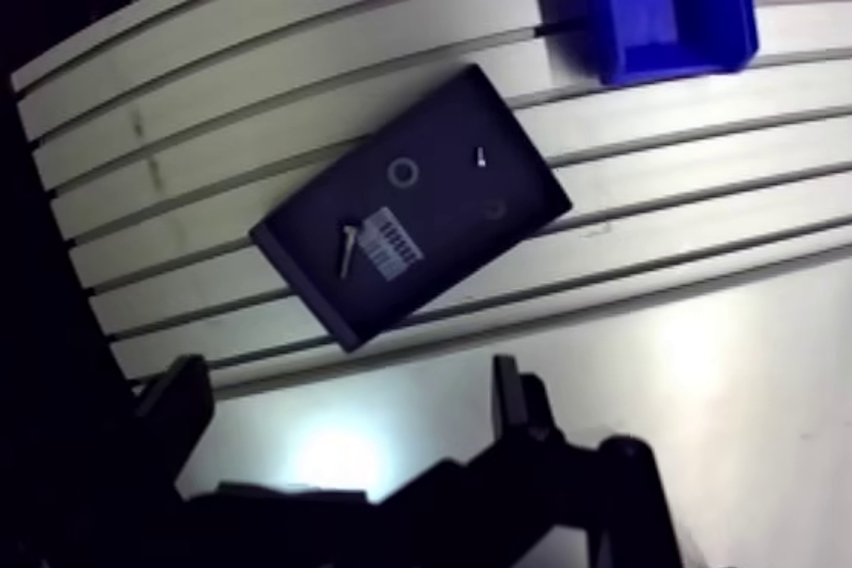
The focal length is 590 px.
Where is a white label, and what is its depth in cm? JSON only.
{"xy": [389, 247], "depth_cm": 45.0}
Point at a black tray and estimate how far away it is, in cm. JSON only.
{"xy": [445, 190], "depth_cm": 43.3}
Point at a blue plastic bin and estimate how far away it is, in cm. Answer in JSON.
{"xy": [664, 39], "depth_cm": 38.7}
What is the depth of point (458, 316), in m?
0.48
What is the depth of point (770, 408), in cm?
50.2
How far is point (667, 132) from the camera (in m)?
0.42
